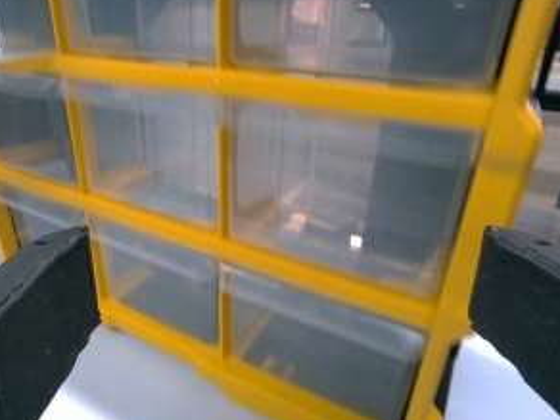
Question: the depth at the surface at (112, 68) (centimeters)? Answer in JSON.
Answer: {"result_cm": 23.3}

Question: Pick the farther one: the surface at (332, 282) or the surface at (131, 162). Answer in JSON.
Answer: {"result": "surface at (131, 162)"}

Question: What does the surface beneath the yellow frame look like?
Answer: It is a smooth, pale, whitish surface.

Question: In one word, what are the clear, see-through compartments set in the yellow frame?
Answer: Drawers

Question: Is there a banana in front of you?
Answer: No, there is no banana in view.

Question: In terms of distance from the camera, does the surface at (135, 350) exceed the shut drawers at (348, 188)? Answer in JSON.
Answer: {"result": true}

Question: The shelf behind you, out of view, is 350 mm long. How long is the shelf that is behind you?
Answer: It is 350 mm long.

